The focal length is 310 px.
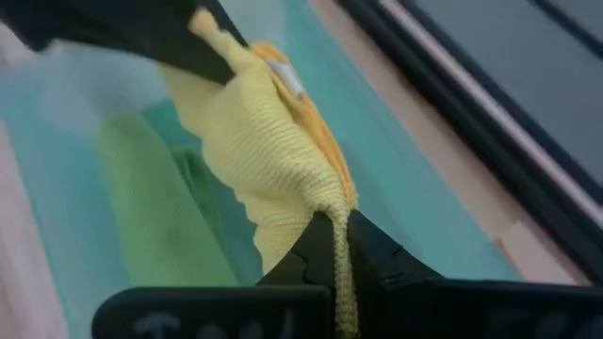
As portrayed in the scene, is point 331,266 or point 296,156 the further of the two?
point 296,156

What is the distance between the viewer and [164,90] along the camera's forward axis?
10.10 inches

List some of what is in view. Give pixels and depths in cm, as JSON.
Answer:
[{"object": "green towel", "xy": [154, 207], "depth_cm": 18.3}]

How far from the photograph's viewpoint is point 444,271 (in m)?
0.207

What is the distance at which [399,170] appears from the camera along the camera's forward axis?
0.232 m

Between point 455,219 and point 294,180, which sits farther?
point 455,219

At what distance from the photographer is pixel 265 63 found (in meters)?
0.135

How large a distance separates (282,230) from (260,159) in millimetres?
28

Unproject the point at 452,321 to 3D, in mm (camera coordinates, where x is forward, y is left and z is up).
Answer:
(38, -19, -19)

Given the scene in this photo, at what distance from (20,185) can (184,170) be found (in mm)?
137

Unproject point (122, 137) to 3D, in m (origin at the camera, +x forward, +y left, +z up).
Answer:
(0.196, 0.116, 0.022)

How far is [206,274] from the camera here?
0.574ft

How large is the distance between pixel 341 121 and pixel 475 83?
0.114m

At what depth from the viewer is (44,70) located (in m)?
0.266

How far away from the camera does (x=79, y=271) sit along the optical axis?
0.679ft

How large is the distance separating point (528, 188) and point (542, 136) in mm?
62

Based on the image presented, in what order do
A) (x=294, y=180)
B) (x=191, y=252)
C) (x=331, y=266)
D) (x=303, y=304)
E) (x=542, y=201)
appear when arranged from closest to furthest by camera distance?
(x=303, y=304), (x=331, y=266), (x=294, y=180), (x=191, y=252), (x=542, y=201)

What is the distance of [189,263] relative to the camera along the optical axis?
0.175 meters
